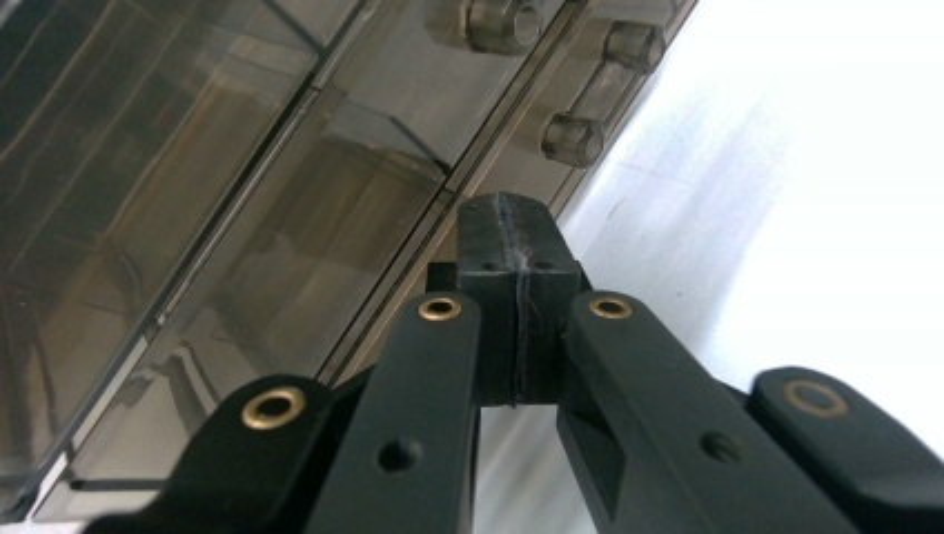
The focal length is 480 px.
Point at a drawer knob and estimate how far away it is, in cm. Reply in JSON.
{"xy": [573, 139], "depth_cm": 10.4}
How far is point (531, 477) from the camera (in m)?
0.10
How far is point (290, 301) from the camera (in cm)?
8.1
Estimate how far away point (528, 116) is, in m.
0.10
